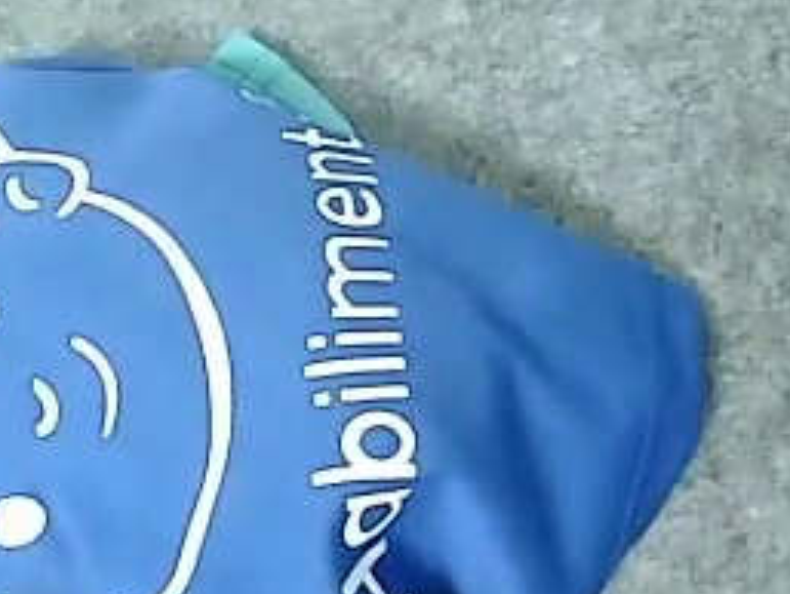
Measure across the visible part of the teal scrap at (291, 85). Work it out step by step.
Actual size ≈ 3.7 cm
Edge pixels: (221, 43), (345, 117)
Apparent size = √((345 − 221)² + (117 − 43)²) = 144 px
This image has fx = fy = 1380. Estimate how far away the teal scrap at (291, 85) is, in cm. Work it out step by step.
Distance from the camera = focal length × actual size ÷ apparent size = 1380 × 3.7 ÷ 144 = 35.5 cm
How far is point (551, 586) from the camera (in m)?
0.275
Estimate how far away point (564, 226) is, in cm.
32.6
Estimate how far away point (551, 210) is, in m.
0.328
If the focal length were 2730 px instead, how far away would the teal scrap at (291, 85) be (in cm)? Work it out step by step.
Distance from the camera = focal length × actual size ÷ apparent size = 2730 × 3.7 ÷ 144 = 70.1 cm
